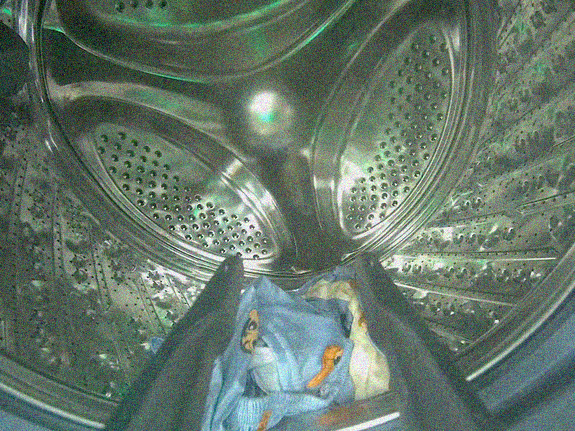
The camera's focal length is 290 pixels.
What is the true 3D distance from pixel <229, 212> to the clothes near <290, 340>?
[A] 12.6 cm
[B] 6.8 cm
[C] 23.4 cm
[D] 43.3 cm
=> [C] 23.4 cm
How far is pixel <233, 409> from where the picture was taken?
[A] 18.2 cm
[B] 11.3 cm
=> [A] 18.2 cm
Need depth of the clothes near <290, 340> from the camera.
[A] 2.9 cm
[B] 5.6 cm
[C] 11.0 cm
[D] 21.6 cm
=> [D] 21.6 cm
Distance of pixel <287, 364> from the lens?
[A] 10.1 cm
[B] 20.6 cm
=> [B] 20.6 cm
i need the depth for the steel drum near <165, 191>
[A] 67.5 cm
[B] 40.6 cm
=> [B] 40.6 cm
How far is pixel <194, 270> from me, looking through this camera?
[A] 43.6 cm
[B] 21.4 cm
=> [A] 43.6 cm
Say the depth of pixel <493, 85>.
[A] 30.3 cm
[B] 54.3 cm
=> [A] 30.3 cm
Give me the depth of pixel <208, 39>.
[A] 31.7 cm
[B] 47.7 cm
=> [A] 31.7 cm
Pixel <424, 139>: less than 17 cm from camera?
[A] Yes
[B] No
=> [B] No
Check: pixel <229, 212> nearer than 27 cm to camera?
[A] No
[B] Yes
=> [A] No
